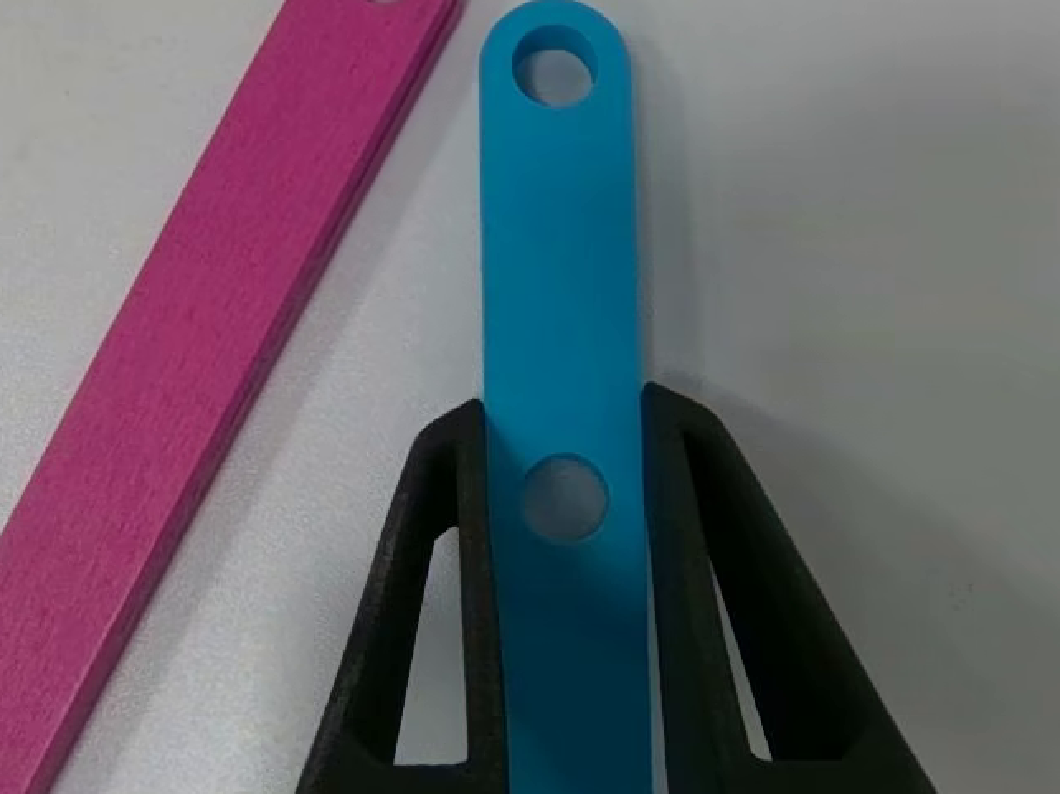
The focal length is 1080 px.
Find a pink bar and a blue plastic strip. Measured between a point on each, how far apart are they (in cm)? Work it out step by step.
Pink bar: pixel (344, 58), depth ≈ 13.0 cm
Blue plastic strip: pixel (557, 149), depth ≈ 12.5 cm
Offset in the image plane ≈ 2.8 cm
Depth offset = 13.0 − 12.5 = 0.5 cm
Total distance = √(offset in the image plane² + depth offset²) = √(2.8² + 0.5²) = 2.8 cm
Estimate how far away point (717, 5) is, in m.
0.13
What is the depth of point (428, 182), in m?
0.14
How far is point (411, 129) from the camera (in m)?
0.14
